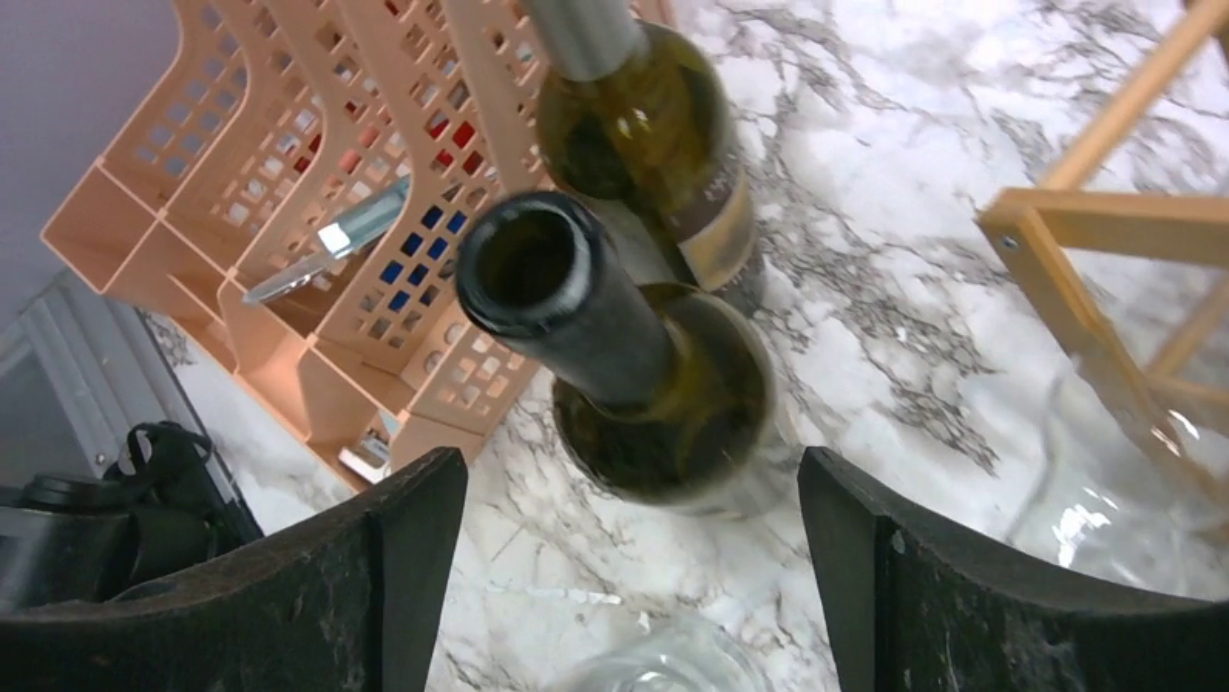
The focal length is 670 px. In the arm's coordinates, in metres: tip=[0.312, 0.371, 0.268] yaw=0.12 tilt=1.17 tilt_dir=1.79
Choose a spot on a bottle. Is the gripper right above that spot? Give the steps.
Bottle: pixel (633, 108)
Spot straight below the gripper: (685, 490)
Offset right in the image ≈ -0.011 m
Offset up in the image ≈ 0.121 m
Image right, in the arm's axes = (cos(yaw), sin(yaw)) = (cos(0.12), sin(0.12)) = (0.993, 0.120)
Image up, in the arm's axes = (-sin(yaw), cos(yaw)) = (-0.120, 0.993)
Move = offset right × image right + offset up × image up = -0.011 × (0.993, 0.120) + 0.121 × (-0.120, 0.993) = (-0.025, 0.119) m
Target = tip + move = (0.312, 0.371) + (-0.025, 0.119) = (0.287, 0.490) m
Length of the move = √((-0.025)² + 0.119²) = 0.122 m
Lined up (within 0.02 m)? 0.122 ≥ 0.02, so no
